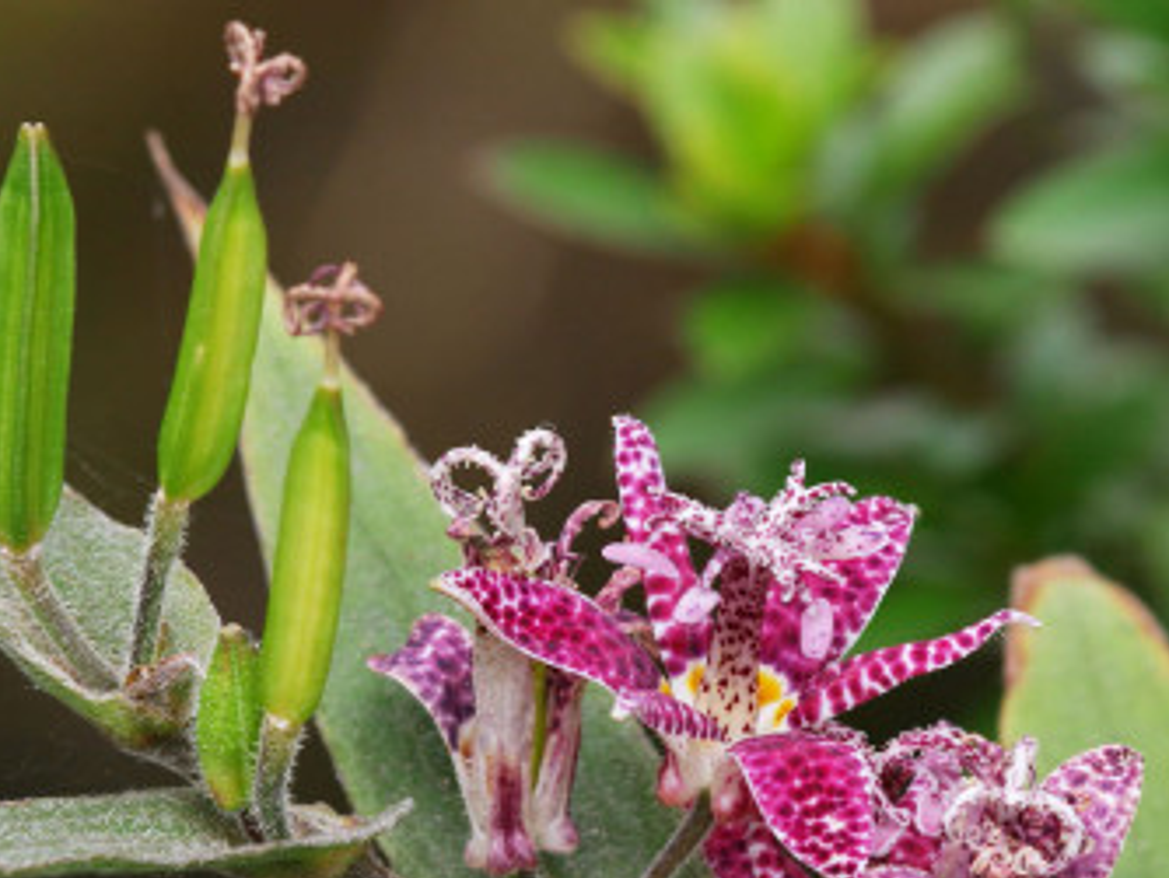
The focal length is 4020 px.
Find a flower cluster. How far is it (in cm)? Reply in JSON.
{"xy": [911, 848], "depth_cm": 24.3}
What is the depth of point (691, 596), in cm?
23.9
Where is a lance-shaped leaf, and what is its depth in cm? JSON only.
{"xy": [400, 725], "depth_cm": 25.6}
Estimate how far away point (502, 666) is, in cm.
24.4
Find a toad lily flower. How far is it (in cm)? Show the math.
Location: (726, 620)
Opposite edges: (439, 585), (1027, 620)
Size in pixels = √((1027 - 439)² + (620 - 585)²) = 589 px
Physical size ≈ 3.6 cm
Depth = focal length × physical size / size in pixels = 4020 × 3.6 / 589 = 24.6 cm
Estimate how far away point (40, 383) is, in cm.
22.6
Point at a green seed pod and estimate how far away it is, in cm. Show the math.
Location: (26, 348)
Opposite edges: (12, 550), (36, 124)
Size in pixels = √((36 - 12)² + (550 - 124)²) = 427 px
Physical size ≈ 2.4 cm
Depth = focal length × physical size / size in pixels = 4020 × 2.4 / 427 = 22.6 cm
